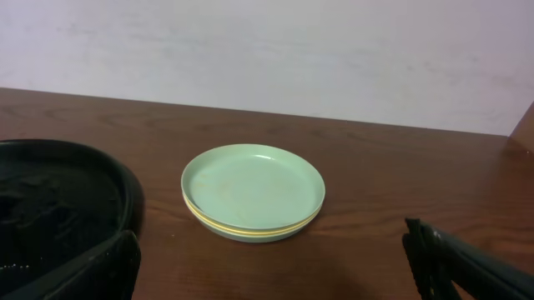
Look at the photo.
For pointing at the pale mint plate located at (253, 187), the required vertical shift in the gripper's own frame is down.
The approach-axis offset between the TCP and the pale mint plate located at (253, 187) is 24.4 cm.
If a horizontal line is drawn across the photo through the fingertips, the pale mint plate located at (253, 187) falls above it.
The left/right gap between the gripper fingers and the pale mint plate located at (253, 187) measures 1.7 cm left.
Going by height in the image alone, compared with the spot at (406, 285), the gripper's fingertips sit higher.
